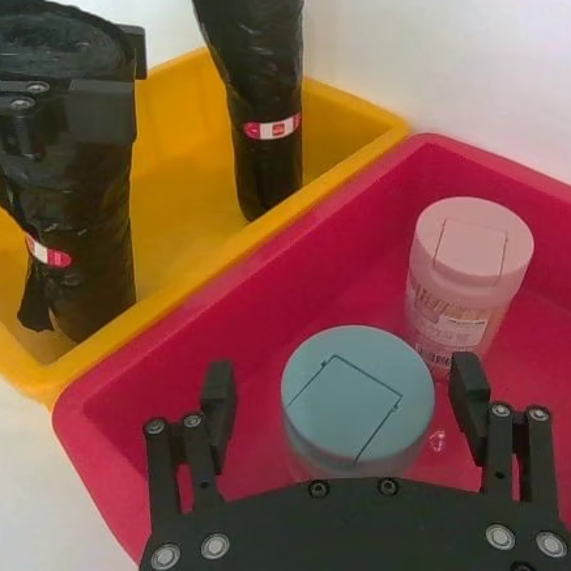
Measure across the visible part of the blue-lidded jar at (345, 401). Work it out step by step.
Physical size ≈ 4.5 cm
Opposite edges: (282, 401), (434, 401)
Apparent size = 434 − 282 = 152 px
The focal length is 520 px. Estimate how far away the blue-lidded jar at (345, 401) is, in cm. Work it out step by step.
Depth = focal length × physical size / apparent size = 520 × 4.5 / 152 = 15.4 cm
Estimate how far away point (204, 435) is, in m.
0.14
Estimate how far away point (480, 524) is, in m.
0.10
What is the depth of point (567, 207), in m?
0.24
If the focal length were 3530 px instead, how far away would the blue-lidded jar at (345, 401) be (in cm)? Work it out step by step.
Depth = focal length × physical size / apparent size = 3530 × 4.5 / 152 = 104.5 cm
